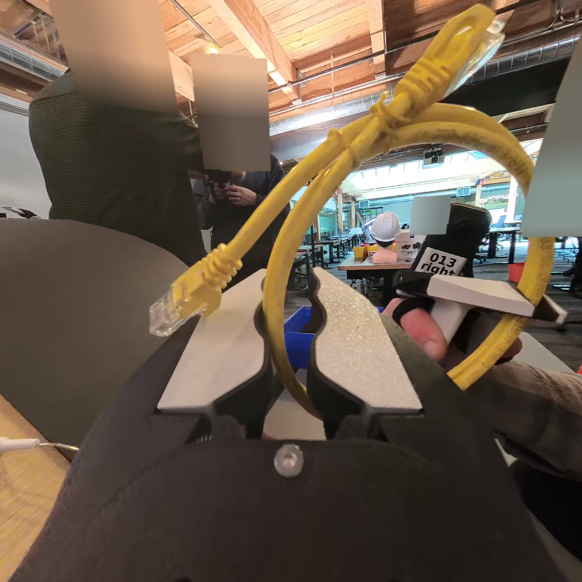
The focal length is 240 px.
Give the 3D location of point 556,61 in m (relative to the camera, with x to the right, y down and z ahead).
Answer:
(3.101, -2.682, 2.856)

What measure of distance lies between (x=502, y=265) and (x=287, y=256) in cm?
634.2

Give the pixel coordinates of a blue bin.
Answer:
(296,327)

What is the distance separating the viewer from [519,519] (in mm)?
45

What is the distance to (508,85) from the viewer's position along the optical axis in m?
3.04

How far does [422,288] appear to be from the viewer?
0.18m

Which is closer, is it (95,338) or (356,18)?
(95,338)

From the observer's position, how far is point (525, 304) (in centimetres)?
10.9

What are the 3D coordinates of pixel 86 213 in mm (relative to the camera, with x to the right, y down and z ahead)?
(-617, -235, 738)

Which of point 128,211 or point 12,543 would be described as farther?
point 128,211

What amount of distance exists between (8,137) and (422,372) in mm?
5094

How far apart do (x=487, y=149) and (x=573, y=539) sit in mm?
397

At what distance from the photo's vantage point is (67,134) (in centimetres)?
63.2

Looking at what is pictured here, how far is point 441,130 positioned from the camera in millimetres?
79

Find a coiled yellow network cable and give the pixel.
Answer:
(279, 340)

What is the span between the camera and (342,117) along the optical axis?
390.6cm

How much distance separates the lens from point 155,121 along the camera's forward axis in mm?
702

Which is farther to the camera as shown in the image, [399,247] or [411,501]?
[399,247]

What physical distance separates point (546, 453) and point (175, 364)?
389 millimetres
